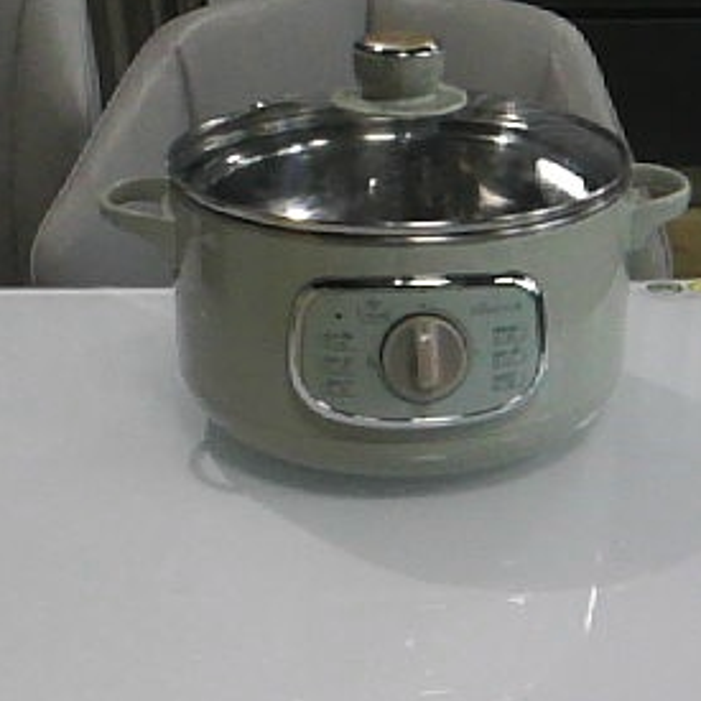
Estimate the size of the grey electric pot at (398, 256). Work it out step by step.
Real size ≈ 25.8 cm
Edge pixels: (168, 155), (616, 382)
Size in pixels = √((616 − 168)² + (382 − 155)²) = 502 px
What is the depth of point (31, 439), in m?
0.695
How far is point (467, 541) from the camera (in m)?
0.606
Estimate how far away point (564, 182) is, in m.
0.621
